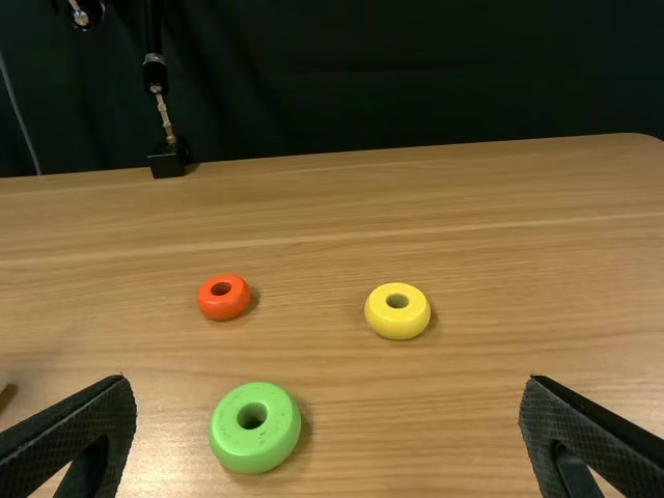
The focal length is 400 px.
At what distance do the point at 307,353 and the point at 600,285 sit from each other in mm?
247

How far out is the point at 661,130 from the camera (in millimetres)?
656

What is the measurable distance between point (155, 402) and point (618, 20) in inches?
30.03

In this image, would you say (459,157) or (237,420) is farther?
(459,157)

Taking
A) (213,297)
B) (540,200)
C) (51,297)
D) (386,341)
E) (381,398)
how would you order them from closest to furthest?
1. (381,398)
2. (386,341)
3. (213,297)
4. (51,297)
5. (540,200)

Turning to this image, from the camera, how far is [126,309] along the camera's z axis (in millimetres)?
349

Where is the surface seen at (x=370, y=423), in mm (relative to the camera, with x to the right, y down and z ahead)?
(28, 106, 245)

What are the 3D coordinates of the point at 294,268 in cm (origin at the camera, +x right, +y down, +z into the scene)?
(-2.9, 1.6, 37.9)

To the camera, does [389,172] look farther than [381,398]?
Yes

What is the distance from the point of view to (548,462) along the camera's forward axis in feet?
0.27

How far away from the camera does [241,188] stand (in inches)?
20.88

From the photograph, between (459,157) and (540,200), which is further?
(459,157)

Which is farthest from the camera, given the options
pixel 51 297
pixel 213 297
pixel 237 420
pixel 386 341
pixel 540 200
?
pixel 540 200

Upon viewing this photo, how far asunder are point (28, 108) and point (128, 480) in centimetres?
72.1

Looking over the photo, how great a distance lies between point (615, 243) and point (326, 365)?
300mm

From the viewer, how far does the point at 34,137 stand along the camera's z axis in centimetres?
71.8

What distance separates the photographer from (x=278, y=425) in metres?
0.23

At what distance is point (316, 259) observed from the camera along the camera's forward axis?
1.272 feet

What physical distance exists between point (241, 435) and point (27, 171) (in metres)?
0.71

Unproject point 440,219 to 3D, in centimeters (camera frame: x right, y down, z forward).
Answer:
(12.3, -3.4, 43.1)

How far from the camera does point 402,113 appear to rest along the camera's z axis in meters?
0.67

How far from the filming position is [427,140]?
2.278 ft

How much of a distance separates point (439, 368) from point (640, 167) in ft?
1.40
